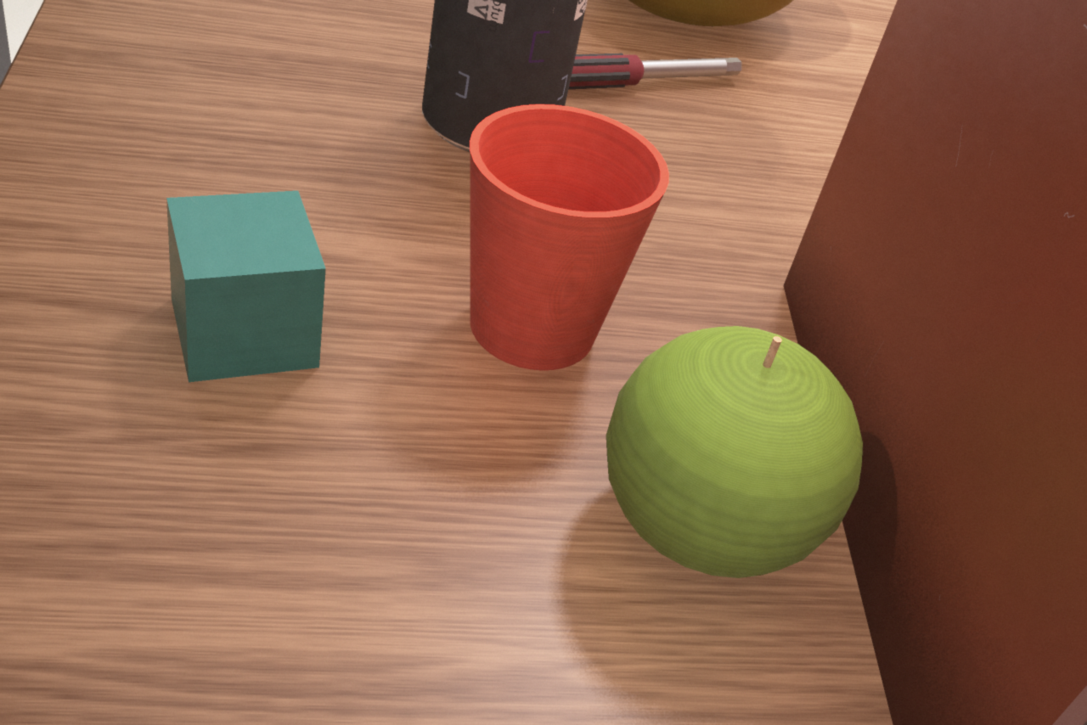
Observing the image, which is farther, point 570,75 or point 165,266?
point 570,75

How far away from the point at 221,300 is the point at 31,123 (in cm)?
17.8

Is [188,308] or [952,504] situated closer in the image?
[952,504]

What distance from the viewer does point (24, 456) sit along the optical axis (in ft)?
1.18

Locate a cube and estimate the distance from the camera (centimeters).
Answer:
[245,283], 37.4 centimeters

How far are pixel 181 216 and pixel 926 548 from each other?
259 mm

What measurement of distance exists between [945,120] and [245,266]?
226mm

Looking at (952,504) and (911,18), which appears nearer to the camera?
(952,504)

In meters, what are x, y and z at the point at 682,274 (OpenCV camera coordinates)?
(0.059, -0.037, 0.491)

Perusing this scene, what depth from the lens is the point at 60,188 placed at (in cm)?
46.0

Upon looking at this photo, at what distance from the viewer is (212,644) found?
0.32 metres

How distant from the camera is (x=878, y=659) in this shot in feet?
1.17

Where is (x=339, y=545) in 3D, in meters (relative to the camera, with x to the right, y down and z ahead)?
(-0.062, 0.056, 0.355)

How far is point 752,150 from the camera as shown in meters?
0.58

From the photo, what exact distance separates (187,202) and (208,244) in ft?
0.08

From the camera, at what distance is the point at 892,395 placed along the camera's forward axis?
37.2cm

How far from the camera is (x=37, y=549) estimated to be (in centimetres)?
33.5

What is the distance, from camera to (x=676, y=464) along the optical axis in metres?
0.33

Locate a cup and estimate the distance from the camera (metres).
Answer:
(546, 250), 0.383 metres
